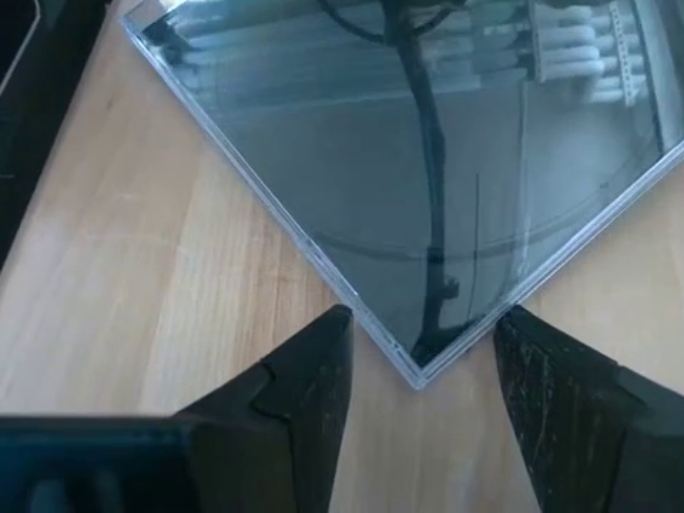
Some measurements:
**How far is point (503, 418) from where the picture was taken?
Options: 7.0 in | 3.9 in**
3.9 in

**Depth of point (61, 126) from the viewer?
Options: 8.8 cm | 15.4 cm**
15.4 cm

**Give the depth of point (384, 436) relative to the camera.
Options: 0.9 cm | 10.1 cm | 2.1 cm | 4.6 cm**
10.1 cm

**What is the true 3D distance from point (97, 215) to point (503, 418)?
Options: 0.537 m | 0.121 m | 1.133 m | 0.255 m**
0.121 m

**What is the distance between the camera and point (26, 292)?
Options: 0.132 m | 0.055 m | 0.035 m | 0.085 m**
0.132 m

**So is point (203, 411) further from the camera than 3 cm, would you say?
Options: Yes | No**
Yes

